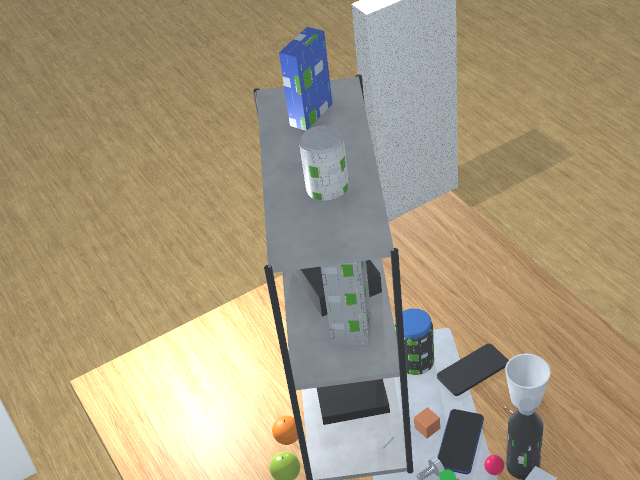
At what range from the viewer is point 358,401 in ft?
6.830

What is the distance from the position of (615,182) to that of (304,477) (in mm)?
2051

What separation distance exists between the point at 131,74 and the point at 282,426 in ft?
9.125

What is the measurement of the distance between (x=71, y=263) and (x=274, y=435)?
1755mm

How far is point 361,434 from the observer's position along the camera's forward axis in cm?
205.2

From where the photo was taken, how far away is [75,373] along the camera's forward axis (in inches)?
125.34

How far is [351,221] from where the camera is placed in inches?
64.20

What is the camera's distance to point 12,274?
140.18 inches

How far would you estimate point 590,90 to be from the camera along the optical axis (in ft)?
13.153

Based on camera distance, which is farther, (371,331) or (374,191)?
(371,331)

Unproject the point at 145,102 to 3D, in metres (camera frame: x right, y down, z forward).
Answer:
(-0.759, -0.598, 4.279)

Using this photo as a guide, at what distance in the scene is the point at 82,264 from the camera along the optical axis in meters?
3.561

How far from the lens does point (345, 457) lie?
79.33 inches

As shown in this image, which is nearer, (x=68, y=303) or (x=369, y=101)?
(x=369, y=101)

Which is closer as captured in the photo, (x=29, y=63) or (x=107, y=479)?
(x=107, y=479)

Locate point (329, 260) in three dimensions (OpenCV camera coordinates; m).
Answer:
(0.015, 0.033, 1.572)

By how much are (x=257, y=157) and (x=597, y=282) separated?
1.423 m
